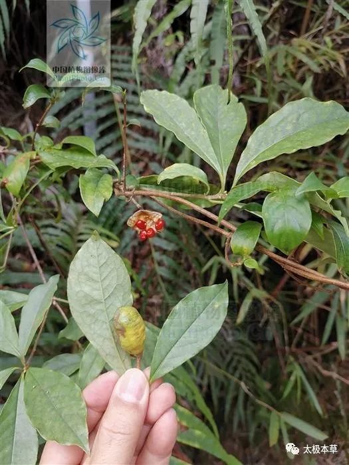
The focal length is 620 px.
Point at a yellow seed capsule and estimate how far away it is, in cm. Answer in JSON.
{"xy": [130, 330], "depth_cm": 30.5}
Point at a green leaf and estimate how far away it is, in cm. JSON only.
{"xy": [99, 297], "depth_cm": 31.7}
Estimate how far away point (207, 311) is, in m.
0.32
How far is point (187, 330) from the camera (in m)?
0.32
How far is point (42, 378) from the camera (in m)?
0.31
